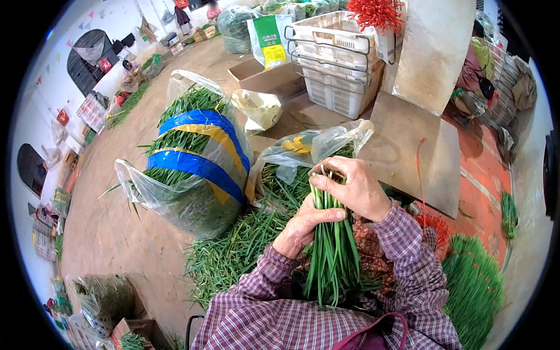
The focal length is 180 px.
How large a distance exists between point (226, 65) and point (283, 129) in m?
1.521

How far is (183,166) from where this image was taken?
18.67 inches

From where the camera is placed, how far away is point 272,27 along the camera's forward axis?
0.927 meters

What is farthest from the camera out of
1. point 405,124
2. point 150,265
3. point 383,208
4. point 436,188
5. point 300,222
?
point 150,265

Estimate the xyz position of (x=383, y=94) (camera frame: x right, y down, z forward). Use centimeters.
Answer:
(42.9, -35.3, 63.6)

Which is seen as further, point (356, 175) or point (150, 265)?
point (150, 265)

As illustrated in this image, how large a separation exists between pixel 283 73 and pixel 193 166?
849mm

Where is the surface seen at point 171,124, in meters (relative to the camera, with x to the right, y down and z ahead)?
(-0.419, -0.193, 0.551)

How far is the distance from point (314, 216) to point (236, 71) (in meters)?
1.237

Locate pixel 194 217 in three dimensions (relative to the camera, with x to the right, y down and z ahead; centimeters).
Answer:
(-32.1, 14.9, 57.1)

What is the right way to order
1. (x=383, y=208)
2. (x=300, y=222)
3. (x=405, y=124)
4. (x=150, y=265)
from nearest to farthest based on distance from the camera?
(x=383, y=208) < (x=300, y=222) < (x=405, y=124) < (x=150, y=265)

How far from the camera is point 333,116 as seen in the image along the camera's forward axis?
3.781 ft

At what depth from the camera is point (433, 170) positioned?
465 millimetres

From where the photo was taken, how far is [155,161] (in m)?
0.494

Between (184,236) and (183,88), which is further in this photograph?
(184,236)

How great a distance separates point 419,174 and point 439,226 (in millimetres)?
445

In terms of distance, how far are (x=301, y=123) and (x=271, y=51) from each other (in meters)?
0.583

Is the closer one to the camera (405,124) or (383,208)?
(383,208)

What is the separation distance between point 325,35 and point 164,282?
1.966 meters

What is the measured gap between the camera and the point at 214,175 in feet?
1.827

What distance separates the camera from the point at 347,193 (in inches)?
9.56

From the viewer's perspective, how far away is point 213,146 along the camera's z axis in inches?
21.22

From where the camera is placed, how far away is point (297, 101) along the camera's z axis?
122.3 cm
